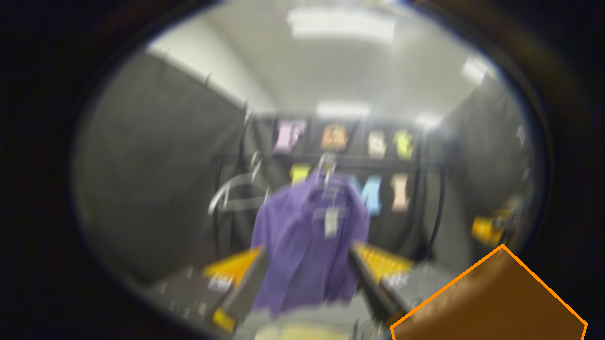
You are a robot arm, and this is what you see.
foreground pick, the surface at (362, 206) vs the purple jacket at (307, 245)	the purple jacket at (307, 245)
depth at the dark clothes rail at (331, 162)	0.5 m
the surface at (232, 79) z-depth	1.6 m
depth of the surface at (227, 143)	1.3 m
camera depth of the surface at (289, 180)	1.3 m
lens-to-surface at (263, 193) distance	1.2 m
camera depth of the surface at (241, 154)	1.4 m
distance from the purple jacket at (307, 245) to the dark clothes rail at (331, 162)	0.3 m
